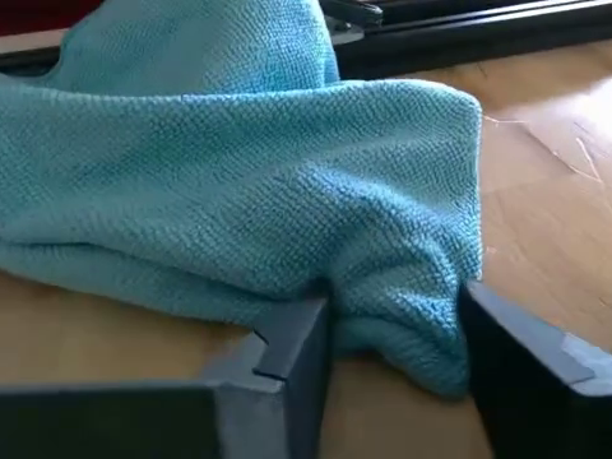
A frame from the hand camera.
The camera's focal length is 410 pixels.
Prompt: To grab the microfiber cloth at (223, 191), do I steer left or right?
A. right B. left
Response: B

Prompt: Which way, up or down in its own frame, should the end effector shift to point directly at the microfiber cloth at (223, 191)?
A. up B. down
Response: A

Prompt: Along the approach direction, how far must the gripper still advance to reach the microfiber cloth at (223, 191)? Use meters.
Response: 0.010 m

